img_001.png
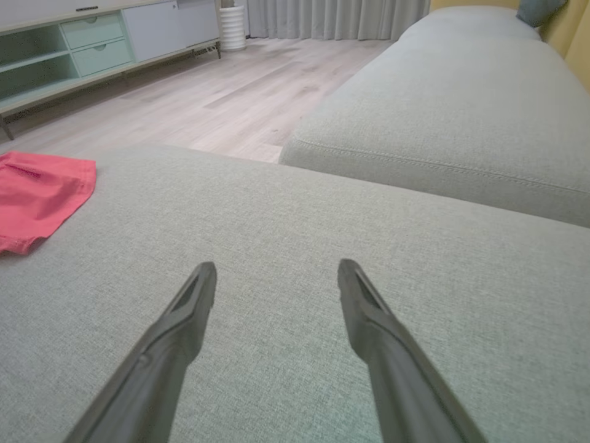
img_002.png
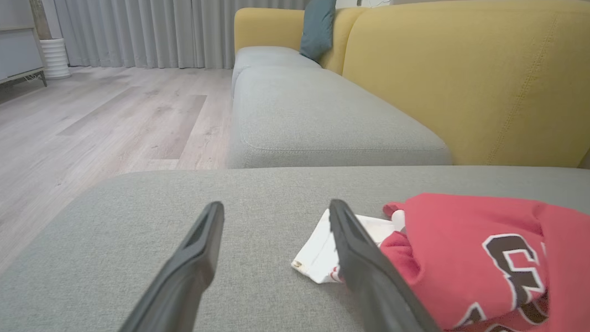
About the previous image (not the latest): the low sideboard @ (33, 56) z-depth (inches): 65
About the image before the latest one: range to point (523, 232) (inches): 11
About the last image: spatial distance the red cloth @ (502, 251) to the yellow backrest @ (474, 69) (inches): 26
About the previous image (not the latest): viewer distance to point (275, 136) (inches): 56
